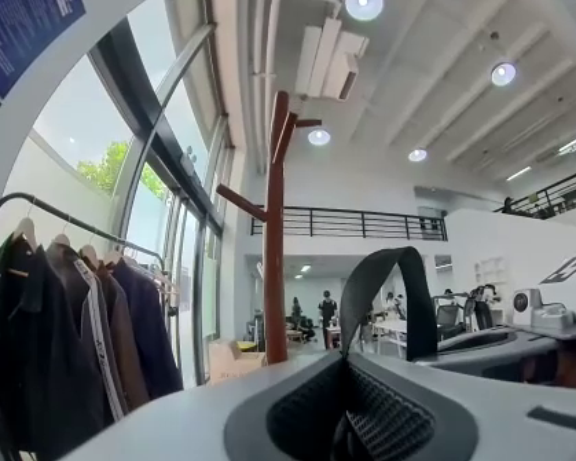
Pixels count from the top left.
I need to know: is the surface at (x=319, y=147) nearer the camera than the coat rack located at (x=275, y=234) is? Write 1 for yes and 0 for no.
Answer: 0
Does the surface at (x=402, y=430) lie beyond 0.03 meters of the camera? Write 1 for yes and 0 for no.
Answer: 1
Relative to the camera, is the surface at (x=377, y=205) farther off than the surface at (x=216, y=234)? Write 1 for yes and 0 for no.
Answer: 1
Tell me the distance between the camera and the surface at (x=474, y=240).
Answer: 4.13 meters
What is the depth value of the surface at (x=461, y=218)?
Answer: 4.75 meters
